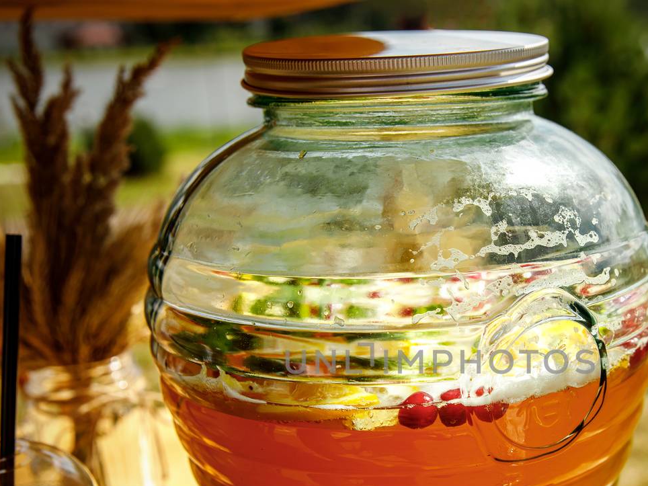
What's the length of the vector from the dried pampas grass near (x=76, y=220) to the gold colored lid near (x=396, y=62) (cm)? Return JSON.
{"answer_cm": 29.8}
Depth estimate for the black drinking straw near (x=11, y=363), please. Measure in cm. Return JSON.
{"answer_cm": 62.2}
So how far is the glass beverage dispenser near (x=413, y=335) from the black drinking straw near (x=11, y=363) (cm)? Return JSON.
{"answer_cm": 20.9}
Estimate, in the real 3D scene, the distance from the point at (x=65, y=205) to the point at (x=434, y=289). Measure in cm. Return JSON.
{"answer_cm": 30.7}
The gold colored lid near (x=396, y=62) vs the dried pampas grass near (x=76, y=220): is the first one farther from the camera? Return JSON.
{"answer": false}
